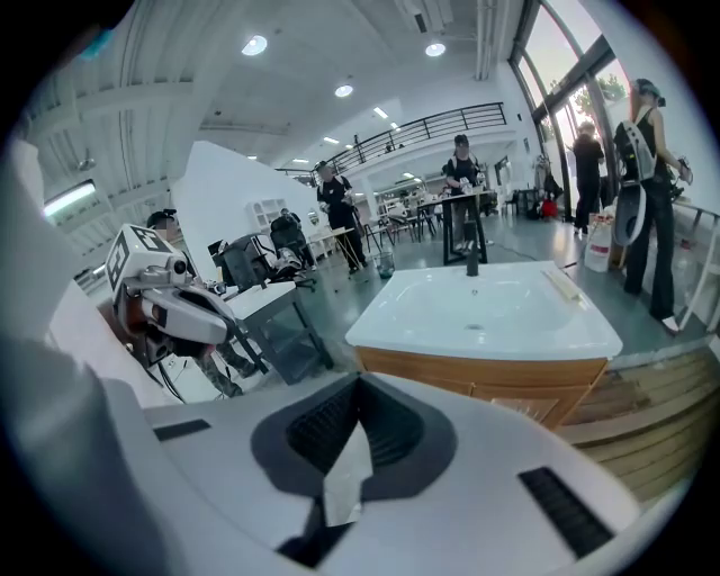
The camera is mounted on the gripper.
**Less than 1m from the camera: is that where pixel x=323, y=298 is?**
no

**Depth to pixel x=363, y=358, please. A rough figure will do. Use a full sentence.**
The distance from the camera to pixel x=363, y=358 comes out to 0.4m.

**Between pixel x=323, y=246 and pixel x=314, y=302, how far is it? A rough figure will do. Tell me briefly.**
Between pixel x=314, y=302 and pixel x=323, y=246, the distance is 2.8m.

